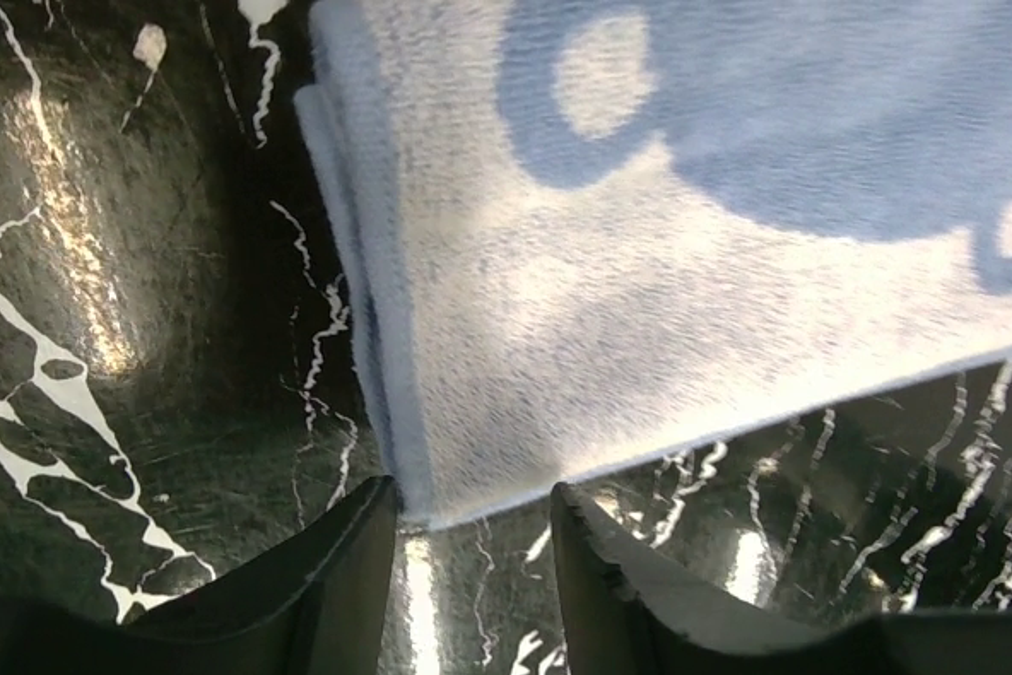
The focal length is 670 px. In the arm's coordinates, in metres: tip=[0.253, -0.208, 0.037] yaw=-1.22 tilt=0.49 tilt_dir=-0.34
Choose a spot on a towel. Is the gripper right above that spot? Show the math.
Towel: pixel (640, 231)
Spot straight below the gripper: (457, 474)
Gap right in the image ≈ 0.041 m
Gap up in the image ≈ 0.055 m
Image right, in the arm's axes = (cos(yaw), sin(yaw)) = (cos(-1.22), sin(-1.22)) = (0.344, -0.939)
Image up, in the arm's axes = (-sin(yaw), cos(yaw)) = (0.939, 0.344)
Move = gap right × image right + gap up × image up = 0.041 × (0.344, -0.939) + 0.055 × (0.939, 0.344) = (0.066, -0.020) m
New position = tip + move = (0.253, -0.208) + (0.066, -0.020) = (0.319, -0.228) m
Distance to move = √(0.066² + (-0.020)²) = 0.069 m
Lined up (within 0.02 m)? 0.069 ≥ 0.02, so no
